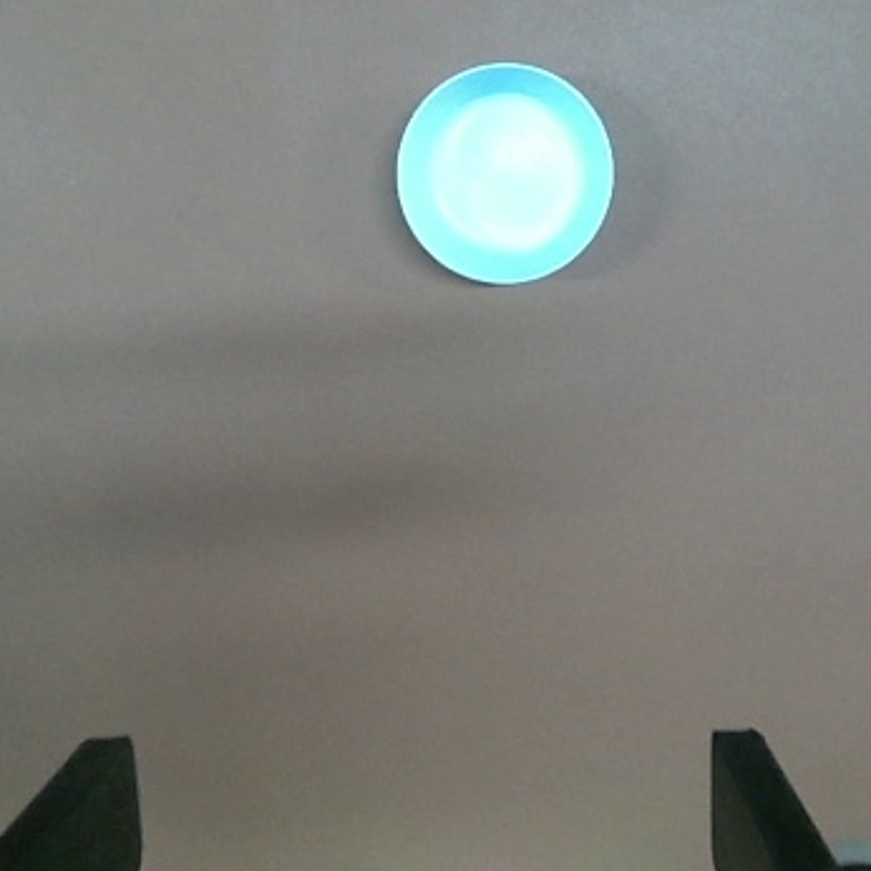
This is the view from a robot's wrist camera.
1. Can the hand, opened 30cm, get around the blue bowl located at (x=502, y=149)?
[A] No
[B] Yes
B
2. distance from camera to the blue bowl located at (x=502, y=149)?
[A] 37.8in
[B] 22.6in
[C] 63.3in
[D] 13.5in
B
